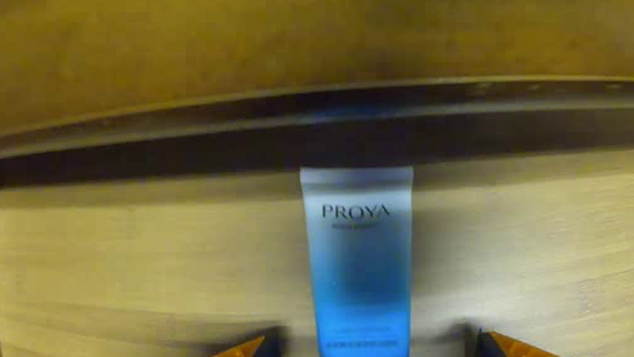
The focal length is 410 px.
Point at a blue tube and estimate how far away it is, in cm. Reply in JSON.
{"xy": [360, 300], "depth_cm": 13.1}
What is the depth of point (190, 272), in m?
0.168
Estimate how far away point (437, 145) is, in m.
0.180
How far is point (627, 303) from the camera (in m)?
0.158
